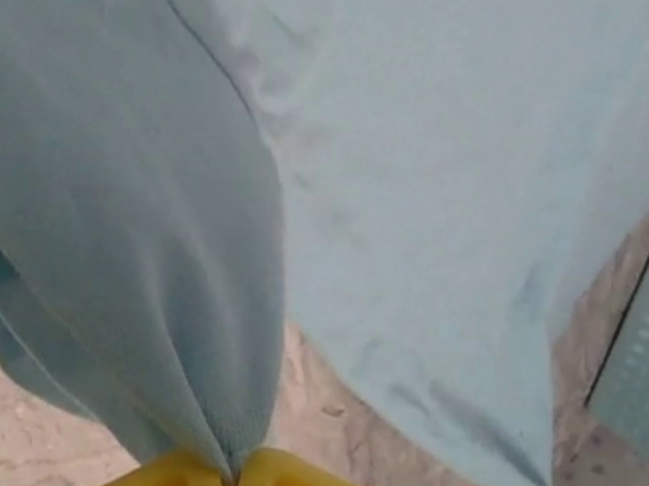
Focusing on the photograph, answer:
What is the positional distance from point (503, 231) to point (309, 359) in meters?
0.150

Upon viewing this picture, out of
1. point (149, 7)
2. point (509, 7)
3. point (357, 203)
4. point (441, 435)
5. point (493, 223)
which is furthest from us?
point (441, 435)

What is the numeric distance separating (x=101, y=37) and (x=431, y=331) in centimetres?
29.8

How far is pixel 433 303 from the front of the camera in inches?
17.52

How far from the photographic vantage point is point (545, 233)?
51.8cm

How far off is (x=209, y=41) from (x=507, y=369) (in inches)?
14.86

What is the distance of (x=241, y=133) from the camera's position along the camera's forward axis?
10.33 inches

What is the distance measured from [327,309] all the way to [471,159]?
11.1 cm

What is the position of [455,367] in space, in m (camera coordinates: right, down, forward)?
(0.078, 0.075, 0.497)

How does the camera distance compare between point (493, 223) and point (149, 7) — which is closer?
point (149, 7)

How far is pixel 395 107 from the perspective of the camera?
0.343 m

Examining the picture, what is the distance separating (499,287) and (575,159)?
0.092 meters

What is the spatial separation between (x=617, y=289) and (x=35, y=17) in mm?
616

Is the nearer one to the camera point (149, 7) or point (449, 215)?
point (149, 7)

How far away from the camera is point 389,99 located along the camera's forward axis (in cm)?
33.7

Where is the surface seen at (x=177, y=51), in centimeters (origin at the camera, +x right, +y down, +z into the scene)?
(-4.4, -5.8, 23.2)

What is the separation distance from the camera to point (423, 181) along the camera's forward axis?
15.16 inches

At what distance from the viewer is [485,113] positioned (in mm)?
403

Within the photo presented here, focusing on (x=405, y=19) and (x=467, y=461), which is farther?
(x=467, y=461)

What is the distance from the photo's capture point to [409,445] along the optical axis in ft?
1.757

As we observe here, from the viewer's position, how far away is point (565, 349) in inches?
26.66

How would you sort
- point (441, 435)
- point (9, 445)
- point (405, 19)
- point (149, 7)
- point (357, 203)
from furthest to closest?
point (441, 435), point (357, 203), point (405, 19), point (9, 445), point (149, 7)

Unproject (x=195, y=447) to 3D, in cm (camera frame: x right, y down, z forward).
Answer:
(-1.4, 2.3, 8.7)
